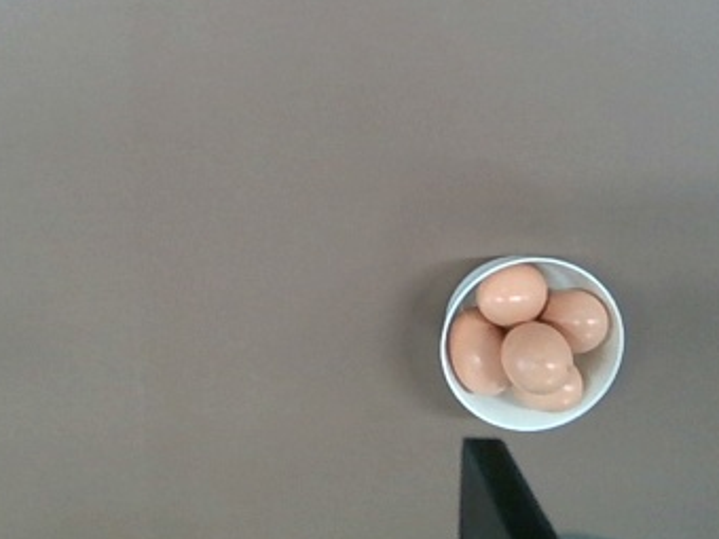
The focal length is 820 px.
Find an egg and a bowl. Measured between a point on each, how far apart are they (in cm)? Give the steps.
Egg: pixel (472, 343), depth ≈ 52.6 cm
Bowl: pixel (599, 364), depth ≈ 53.0 cm
Difference in the image plane ≈ 8.5 cm
Depth difference = 53.0 - 52.6 = 0.4 cm
Total distance = √(difference in the image plane² + depth difference²) = √(8.5² + 0.4²) = 8.5 cm
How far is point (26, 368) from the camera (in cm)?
57.9
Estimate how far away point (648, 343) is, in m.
0.571
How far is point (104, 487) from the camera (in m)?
0.593
